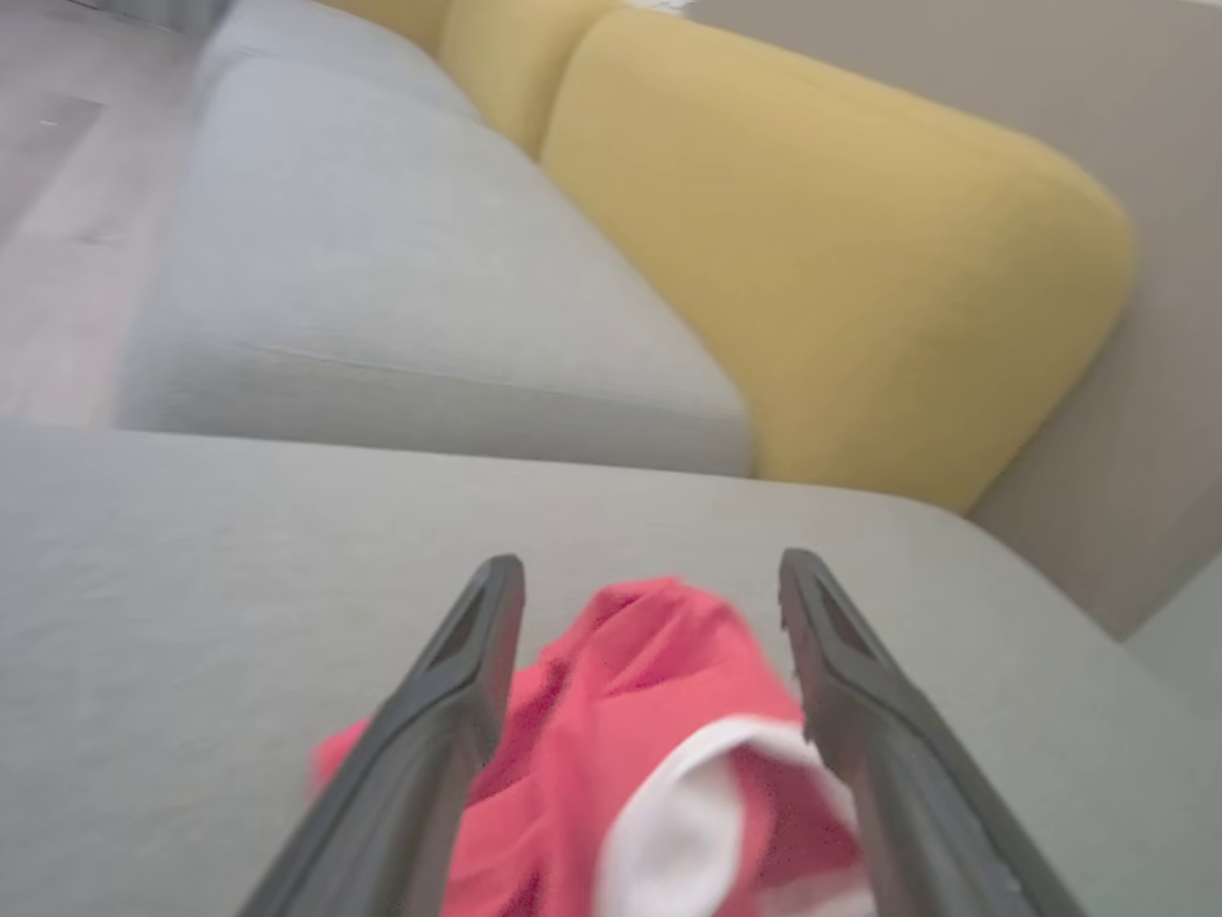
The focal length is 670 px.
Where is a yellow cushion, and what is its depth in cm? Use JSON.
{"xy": [885, 253], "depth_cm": 66.7}
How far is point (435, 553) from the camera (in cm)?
29.6
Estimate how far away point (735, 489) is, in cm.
47.2
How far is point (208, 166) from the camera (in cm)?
69.3
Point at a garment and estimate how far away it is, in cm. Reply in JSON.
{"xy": [656, 848], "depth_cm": 13.5}
